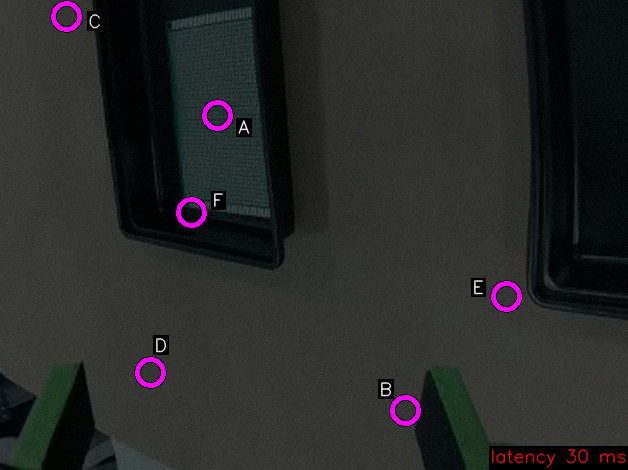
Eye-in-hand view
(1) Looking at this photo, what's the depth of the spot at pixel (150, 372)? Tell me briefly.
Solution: 46.6 cm, roughly.
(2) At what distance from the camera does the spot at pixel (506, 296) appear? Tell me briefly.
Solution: 28.1 cm, roughly.
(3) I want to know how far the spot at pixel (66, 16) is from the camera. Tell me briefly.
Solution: It's 41.6 cm away.
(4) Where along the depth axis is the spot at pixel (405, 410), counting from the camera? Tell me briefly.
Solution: That's 33.2 cm.
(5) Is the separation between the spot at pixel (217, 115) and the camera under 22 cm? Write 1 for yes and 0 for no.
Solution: 0
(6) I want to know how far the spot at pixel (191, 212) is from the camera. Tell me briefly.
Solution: It's about 38.9 cm away.
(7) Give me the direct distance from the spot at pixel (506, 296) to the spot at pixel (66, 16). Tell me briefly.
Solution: My estimate is 36.4 cm.
